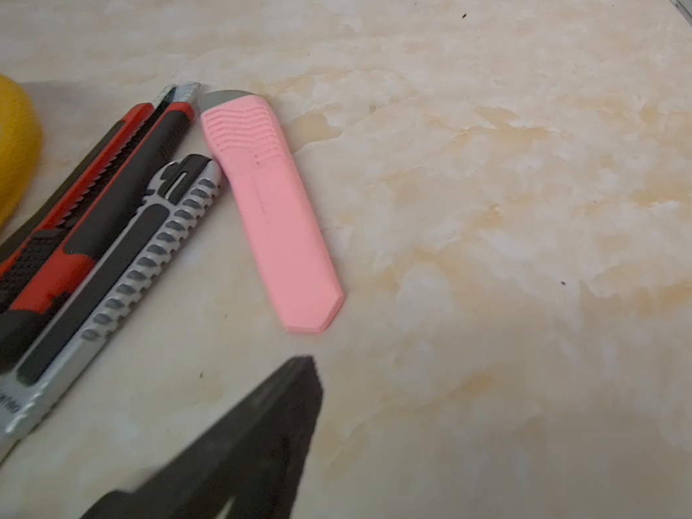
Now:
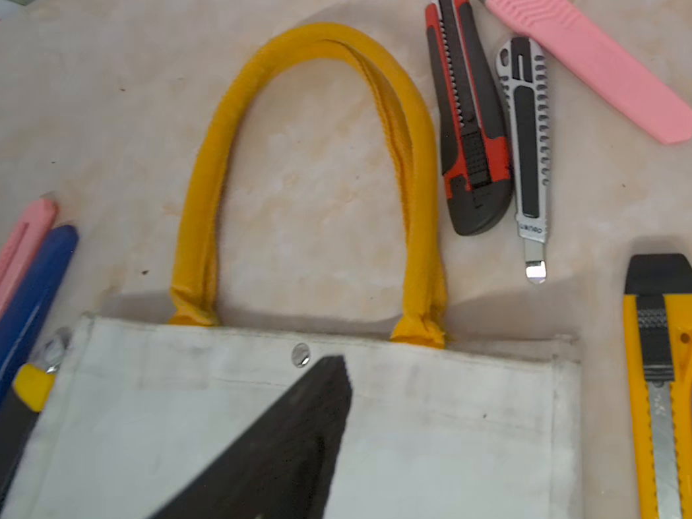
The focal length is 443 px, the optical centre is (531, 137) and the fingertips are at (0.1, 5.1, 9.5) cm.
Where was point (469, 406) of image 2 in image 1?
out of view
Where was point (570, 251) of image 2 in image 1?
[47, 464]
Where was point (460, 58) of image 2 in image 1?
[123, 159]
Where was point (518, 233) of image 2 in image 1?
out of view
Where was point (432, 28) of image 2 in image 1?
[123, 123]
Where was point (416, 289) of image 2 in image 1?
out of view
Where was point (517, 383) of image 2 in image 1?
out of view
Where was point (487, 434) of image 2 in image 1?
out of view
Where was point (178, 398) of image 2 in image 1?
out of view
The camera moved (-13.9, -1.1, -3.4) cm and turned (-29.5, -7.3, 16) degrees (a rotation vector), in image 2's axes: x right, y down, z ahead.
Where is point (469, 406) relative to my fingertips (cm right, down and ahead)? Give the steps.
Same point in image 1: out of view, so can't triangulate
Depth ≈ 20.6 cm
Right of the camera ≈ -2.9 cm
Down from the camera ≈ 11.7 cm
From the fingertips = (right, down, depth) − fingertips = (-2.9, 11.7, 20.6) − (0.1, 5.1, 9.5) = (-3.0, 6.6, 11.1) cm
Is that point where the fingertips would close? no
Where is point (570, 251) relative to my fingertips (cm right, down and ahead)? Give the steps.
Same point in image 1: (47, 464)
Lens distortion: small
Corrected for the turn = (47, 464) rotated by (29.5, 7.3, -16) degrees = (288, 251)
Disparity in x = 288 − 570 = -282 px
Pixels from centre = 288 − 531 = -243 px
Depth = (focal length × move right − pixels from centre × move ahead) ÷ disparity = (443 × (-13.9) − (-243) × (-3.4)) ÷ (-282) = (-6157.7 − 826.2) ÷ (-282) = -6983.9 ÷ (-282) = 24.8 cm
Right of the camera ≈ 2.2 cm
Down from the camera ≈ 6.0 cm
From the fingertips = (right, down, depth) − fingertips = (2.2, 6.0, 24.8) − (0.1, 5.1, 9.5) = (2.1, 0.9, 15.3) cm
Is that point where the fingertips would close? no
